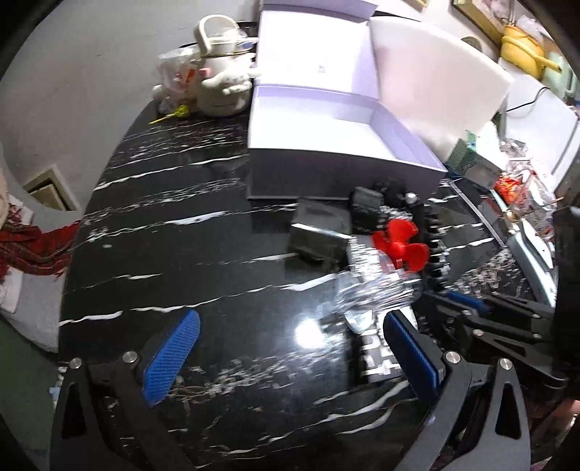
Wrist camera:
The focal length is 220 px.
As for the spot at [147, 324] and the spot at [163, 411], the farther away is the spot at [147, 324].
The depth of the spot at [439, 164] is 21cm.
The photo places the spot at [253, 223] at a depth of 20cm.
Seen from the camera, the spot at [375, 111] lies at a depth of 34cm.
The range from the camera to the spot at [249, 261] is 18cm.
